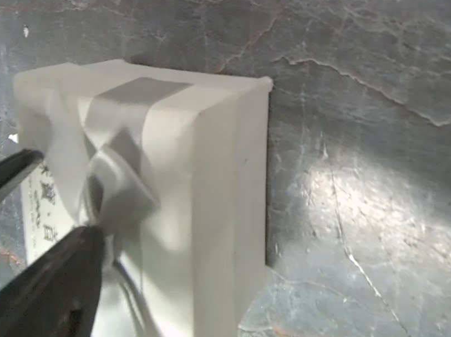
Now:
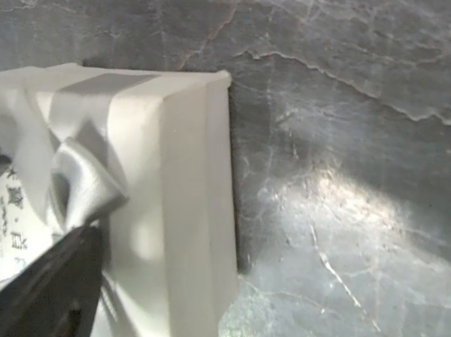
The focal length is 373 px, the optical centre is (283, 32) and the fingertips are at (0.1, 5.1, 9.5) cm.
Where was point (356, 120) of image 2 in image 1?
[383, 123]
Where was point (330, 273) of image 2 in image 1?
[353, 264]
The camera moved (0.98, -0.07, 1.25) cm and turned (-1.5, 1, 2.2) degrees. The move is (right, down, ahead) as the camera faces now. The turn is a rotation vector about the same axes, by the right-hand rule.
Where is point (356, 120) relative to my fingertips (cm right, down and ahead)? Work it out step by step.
Match in image 1: (383, 123)
Lens distortion: small
With the camera's turn undone = (383, 123) rotated by (1.5, -1, -2.2) degrees = (379, 109)
Shift in x = 379 - 356 = 23 px
Pixels from centre = 379 - 283 = 96 px
Depth = (focal length · move right - pixels from centre · move ahead) / shift = (373 · 0.98 - 96 · 1.25) / 23 = (365.54 - 120) / 23 = 245.54 / 23 = 10.7 cm
Right of the camera = (x - centre x) · depth / focal length = (356 - 283) · 10.7 / 373 = 2.1 cm
Down from the camera = (y - centre y) · depth / focal length = (120 - 32) · 10.7 / 373 = 2.5 cm
Offset = (right, down, depth) - fingertips = (2.1, 2.5, 10.7) - (0.1, 5.1, 9.5) = (2.0, -2.6, 1.2) cm
Is that point where the fingertips would close? no
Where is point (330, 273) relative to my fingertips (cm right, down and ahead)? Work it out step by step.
Match in image 1: (353, 264)
Lens distortion: small
With the camera's turn undone = (353, 264) rotated by (1.5, -1, -2.2) degrees = (354, 247)
Shift in y = 247 - 273 = -26 px
Pixels from centre = 247 - 32 = 215 px
Depth = (focal length · move down - pixels from centre · move ahead) / shift = (373 · (-0.07) - 215 · 1.25) / (-26) = (-26.11 - 268.75) / (-26) = -294.86 / (-26) = 11.3 cm
Right of the camera ≈ 1.4 cm
Down from the camera ≈ 6.8 cm
Offset = (right, down, depth) - fingertips = (1.4, 6.8, 11.3) - (0.1, 5.1, 9.5) = (1.3, 1.7, 1.8) cm
Is that point where the fingertips would close? no
